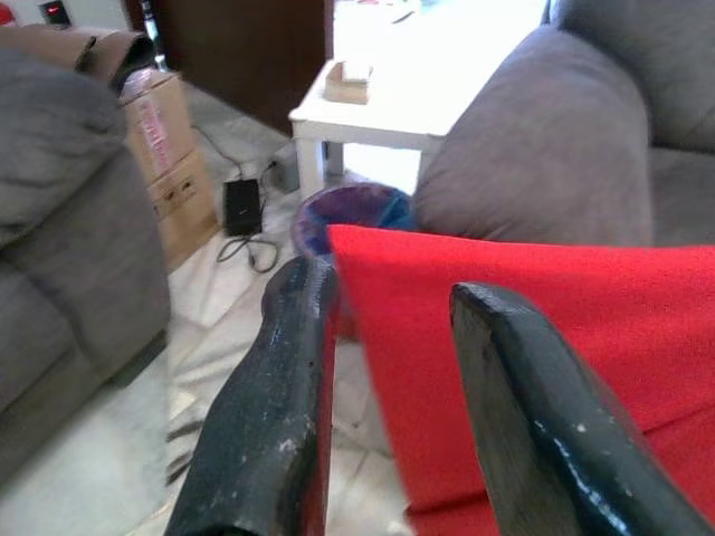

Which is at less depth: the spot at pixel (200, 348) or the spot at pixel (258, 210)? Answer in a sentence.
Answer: Of the spot at pixel (200, 348) and the spot at pixel (258, 210), the camera is closer to the spot at pixel (200, 348).
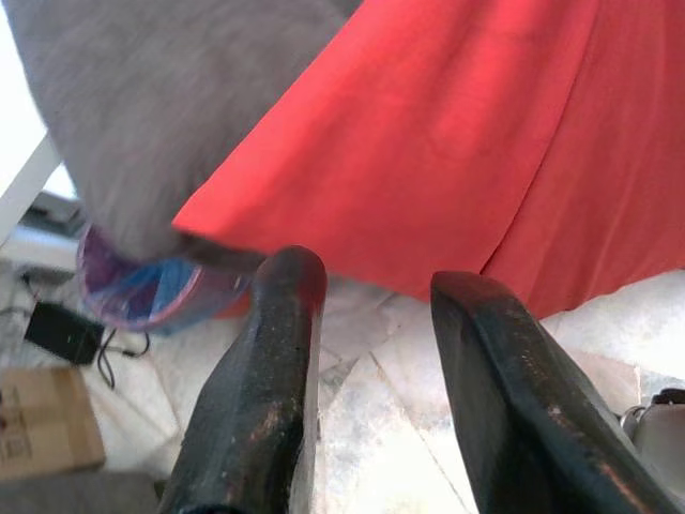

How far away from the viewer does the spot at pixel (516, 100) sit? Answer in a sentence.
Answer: Along the camera's viewing axis, the spot at pixel (516, 100) is 27 cm out.
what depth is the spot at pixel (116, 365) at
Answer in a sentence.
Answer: Along the camera's viewing axis, the spot at pixel (116, 365) is 101 cm out.
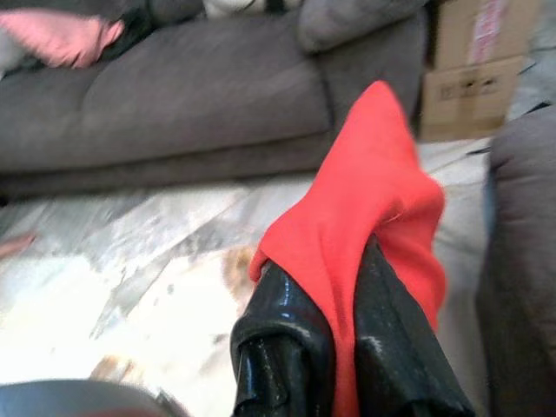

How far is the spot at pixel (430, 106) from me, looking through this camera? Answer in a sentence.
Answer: As far as I can tell, the spot at pixel (430, 106) is 98 cm from the camera.
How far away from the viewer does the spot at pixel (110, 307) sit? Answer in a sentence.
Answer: Measured from the camera, the spot at pixel (110, 307) is 97 cm away.
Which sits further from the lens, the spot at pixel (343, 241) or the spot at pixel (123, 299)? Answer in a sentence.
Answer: Measured from the camera, the farther of the spot at pixel (123, 299) and the spot at pixel (343, 241) is the spot at pixel (123, 299).
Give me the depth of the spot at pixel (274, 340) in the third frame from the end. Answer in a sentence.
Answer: The camera is separated from the spot at pixel (274, 340) in the third frame from the end by 7 cm.
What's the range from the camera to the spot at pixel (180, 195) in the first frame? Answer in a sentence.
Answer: Looking through the camera, the spot at pixel (180, 195) in the first frame is about 104 cm away.
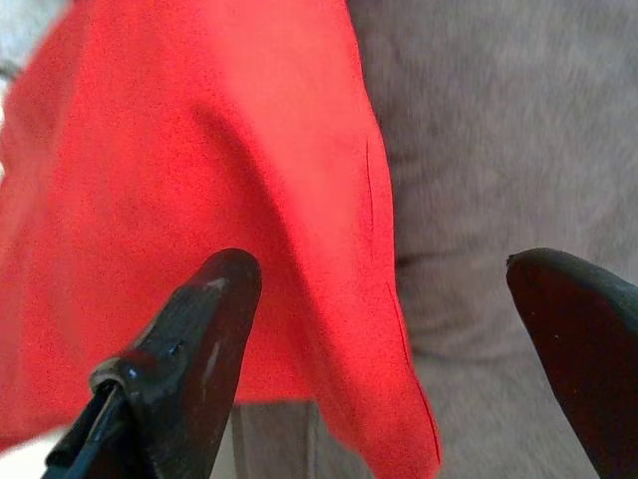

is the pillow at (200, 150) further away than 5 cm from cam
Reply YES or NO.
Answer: YES.
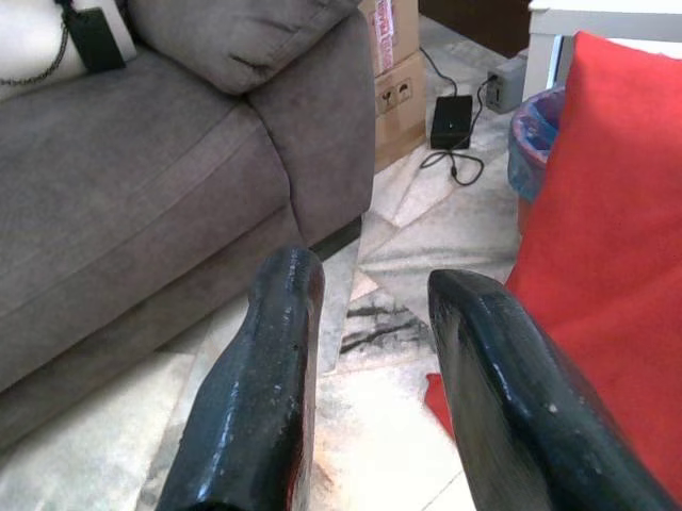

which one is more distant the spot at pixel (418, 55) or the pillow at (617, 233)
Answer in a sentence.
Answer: Measured from the camera, the farther of the spot at pixel (418, 55) and the pillow at (617, 233) is the spot at pixel (418, 55).
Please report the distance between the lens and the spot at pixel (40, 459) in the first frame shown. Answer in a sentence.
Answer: As far as I can tell, the spot at pixel (40, 459) in the first frame shown is 80 cm from the camera.
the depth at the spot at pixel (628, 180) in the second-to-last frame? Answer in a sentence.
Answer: The spot at pixel (628, 180) in the second-to-last frame lies at roughly 17 cm from the camera.
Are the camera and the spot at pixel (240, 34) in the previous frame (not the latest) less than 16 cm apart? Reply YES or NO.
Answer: YES.
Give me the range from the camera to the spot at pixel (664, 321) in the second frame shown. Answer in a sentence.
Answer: The estimated depth of the spot at pixel (664, 321) in the second frame shown from the camera is 64 cm.
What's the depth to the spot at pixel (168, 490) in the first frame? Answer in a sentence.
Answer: The camera depth at the spot at pixel (168, 490) in the first frame is 77 cm.
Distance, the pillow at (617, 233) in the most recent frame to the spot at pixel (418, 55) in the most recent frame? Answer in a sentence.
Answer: The segment joining the pillow at (617, 233) in the most recent frame and the spot at pixel (418, 55) in the most recent frame has a length of 77 cm.
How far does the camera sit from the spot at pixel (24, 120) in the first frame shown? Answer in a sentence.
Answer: The camera sees the spot at pixel (24, 120) in the first frame shown at a depth of 54 cm.
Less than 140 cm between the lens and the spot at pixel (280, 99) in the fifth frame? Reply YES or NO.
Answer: YES.
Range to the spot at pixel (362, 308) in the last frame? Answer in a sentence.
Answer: The depth of the spot at pixel (362, 308) in the last frame is 85 cm.
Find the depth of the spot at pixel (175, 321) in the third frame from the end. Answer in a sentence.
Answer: The camera sees the spot at pixel (175, 321) in the third frame from the end at a depth of 89 cm.
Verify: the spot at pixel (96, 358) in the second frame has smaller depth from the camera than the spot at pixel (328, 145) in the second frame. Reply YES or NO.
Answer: NO.
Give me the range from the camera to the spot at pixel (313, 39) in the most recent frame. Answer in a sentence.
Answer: The range from the camera to the spot at pixel (313, 39) in the most recent frame is 59 cm.
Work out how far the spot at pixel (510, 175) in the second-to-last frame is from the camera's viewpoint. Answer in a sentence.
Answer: The spot at pixel (510, 175) in the second-to-last frame lies at roughly 14 cm from the camera.
